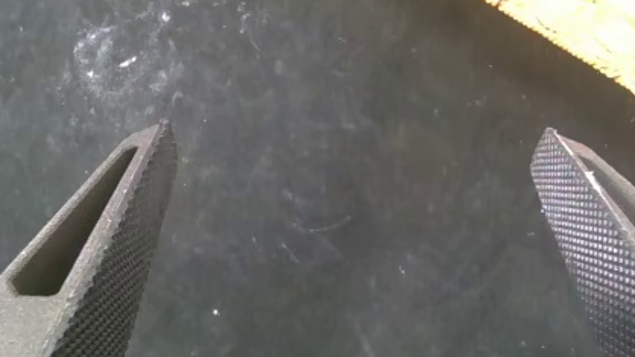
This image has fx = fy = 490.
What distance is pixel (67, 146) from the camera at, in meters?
about 0.305m
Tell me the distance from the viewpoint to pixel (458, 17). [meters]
about 0.263m
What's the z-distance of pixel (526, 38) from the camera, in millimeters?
about 255mm
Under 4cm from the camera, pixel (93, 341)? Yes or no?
no
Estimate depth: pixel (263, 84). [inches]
about 11.1in
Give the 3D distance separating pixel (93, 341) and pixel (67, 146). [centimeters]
about 25.6cm
